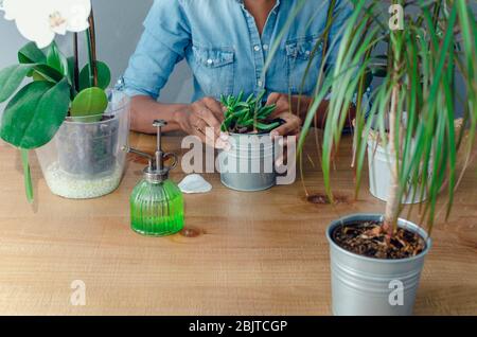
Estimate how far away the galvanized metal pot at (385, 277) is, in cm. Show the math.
Opposite edges: (328, 244), (431, 244)
Real span ≈ 11.3 cm
Span in the image = 431 - 328 = 103 px
Focal length ≈ 610 px
Depth = focal length * real span / span in the image = 610 * 11.3 / 103 = 66.9 cm
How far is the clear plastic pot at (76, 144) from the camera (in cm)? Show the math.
Opposite edges: (111, 91), (110, 192)
Real span ≈ 16.4 cm
Span in the image = sqrt((111 - 110)^2 + (192 - 91)^2) = 101 px
Depth = focal length * real span / span in the image = 610 * 16.4 / 101 = 99.0 cm
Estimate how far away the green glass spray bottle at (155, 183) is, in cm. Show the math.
Opposite edges: (155, 120), (158, 236)
Real span ≈ 16.8 cm
Span in the image = sqrt((158 - 155)^2 + (236 - 120)^2) = 116 px
Depth = focal length * real span / span in the image = 610 * 16.8 / 116 = 88.3 cm
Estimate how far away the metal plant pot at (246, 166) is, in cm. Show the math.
Opposite edges: (216, 162), (274, 162)
Real span ≈ 9.5 cm
Span in the image = 274 - 216 = 58 px
Depth = focal length * real span / span in the image = 610 * 9.5 / 58 = 99.9 cm
